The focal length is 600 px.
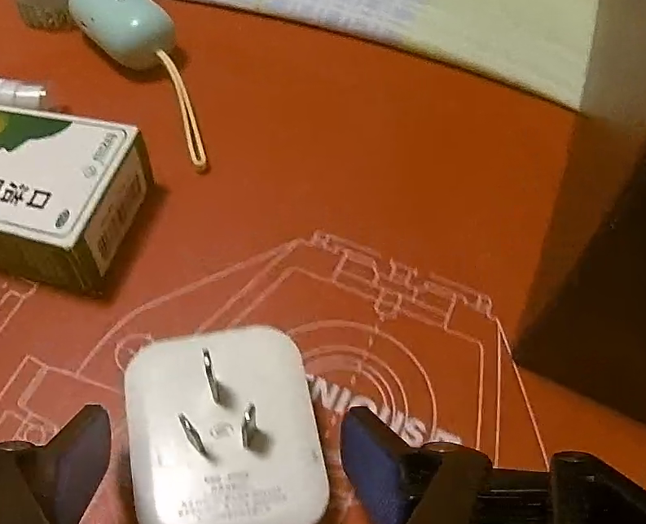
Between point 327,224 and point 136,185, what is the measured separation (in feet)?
0.233

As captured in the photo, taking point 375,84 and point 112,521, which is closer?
point 112,521

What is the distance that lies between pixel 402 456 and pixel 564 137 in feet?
0.671

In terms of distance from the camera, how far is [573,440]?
183mm

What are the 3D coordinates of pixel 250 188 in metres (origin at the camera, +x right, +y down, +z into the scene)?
(-0.027, -0.028, 0.232)

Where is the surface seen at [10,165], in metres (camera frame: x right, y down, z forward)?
(-0.108, -0.035, 0.192)

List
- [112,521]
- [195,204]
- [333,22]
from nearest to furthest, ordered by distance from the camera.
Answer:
[112,521]
[195,204]
[333,22]

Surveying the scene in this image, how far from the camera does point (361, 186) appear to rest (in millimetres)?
235

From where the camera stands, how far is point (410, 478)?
102mm

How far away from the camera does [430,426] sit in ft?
0.603

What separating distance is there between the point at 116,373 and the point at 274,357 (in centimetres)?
7.3

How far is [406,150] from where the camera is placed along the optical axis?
24.8cm

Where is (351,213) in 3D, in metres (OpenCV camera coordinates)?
(0.011, -0.018, 0.228)

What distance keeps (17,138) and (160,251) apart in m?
0.068

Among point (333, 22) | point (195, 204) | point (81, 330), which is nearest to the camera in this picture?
point (81, 330)

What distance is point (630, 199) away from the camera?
0.122 m

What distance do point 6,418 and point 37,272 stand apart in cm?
5.2

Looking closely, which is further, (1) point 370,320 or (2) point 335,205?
(2) point 335,205

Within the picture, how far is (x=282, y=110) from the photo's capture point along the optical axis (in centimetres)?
25.7

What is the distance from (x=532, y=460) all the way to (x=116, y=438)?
0.130 metres

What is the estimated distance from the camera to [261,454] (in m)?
0.126

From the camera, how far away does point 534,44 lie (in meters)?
0.293

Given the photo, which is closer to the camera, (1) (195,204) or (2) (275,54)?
(1) (195,204)
